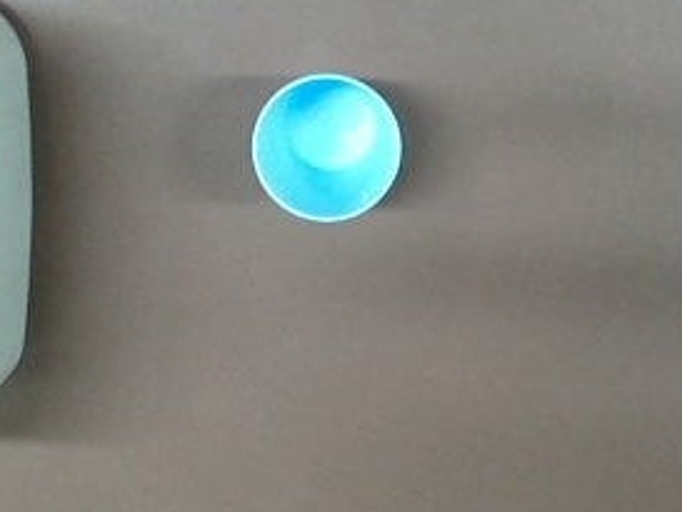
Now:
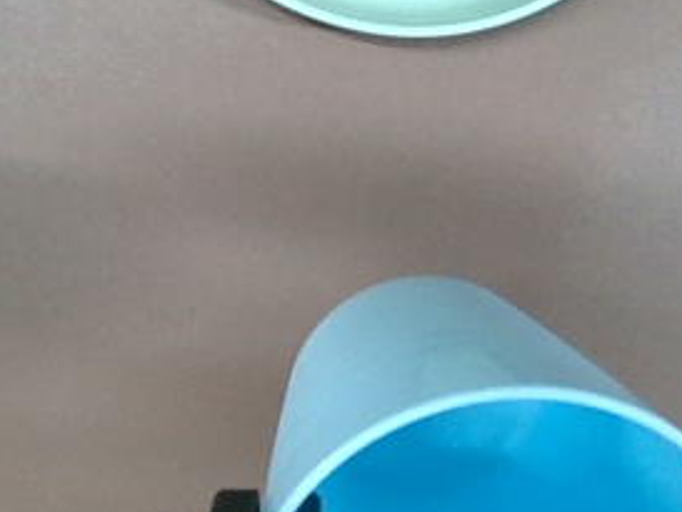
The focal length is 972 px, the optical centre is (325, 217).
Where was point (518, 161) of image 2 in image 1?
out of view
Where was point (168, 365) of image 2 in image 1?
[332, 68]
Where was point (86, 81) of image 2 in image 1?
out of view
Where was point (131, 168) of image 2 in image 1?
out of view
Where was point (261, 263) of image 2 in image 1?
out of view
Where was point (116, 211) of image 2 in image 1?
out of view
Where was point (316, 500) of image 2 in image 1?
moved
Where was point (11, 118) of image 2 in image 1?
out of view
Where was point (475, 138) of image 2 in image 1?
out of view
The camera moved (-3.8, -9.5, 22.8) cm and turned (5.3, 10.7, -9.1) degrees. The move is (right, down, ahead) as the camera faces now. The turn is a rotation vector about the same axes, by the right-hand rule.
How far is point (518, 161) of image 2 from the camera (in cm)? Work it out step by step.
In image 1: out of view, so can't triangulate
Depth ≈ 34.8 cm
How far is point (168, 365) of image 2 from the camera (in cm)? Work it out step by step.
In image 1: (332, 68)
Lens distortion: small
Corrected for the turn = (332, 68) rotated by (-5.3, -10.7, 9.1) degrees = (167, 146)
Shift in y = 146 − 365 = -219 px
Pixels from centre = 146 − 217 = -71 px
Depth = (focal length × move down − pixels from centre × move ahead) ÷ shift = (972 × (-9.5) − (-71) × 22.8) ÷ (-219) = (-9234 − (-1618.8)) ÷ (-219) = -7615.2 ÷ (-219) = 34.8 cm
